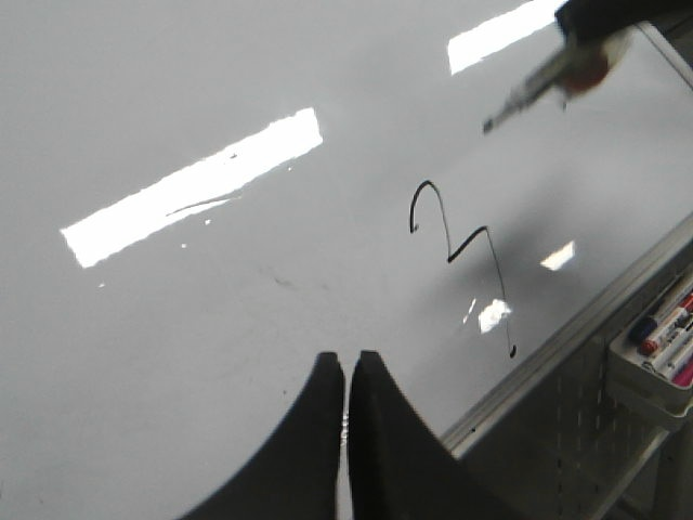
**Question:** Along the approach direction, how far is the whiteboard at (159, 354) past the fingertips? Use centimetres. Number only.
**Answer:** 18.3

**Question:** Test item: indicate whether the whiteboard at (159, 354) is located left or right of the gripper.
**Answer:** left

